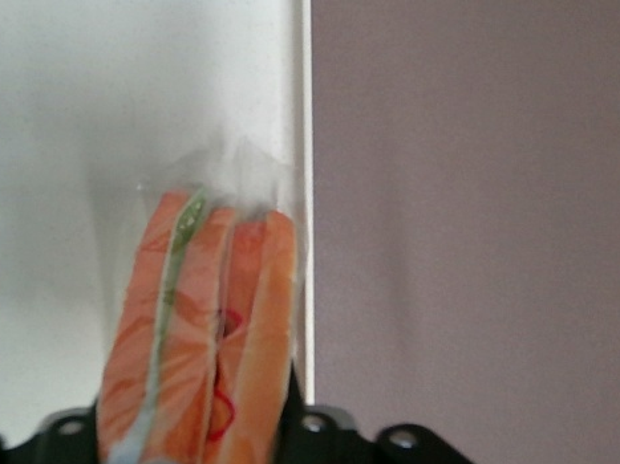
(1) How far above or below the gripper's pointing line is the sandwich at (202,348) in the wrist camera image? Roughly is fine.
Solution: 2 centimeters up
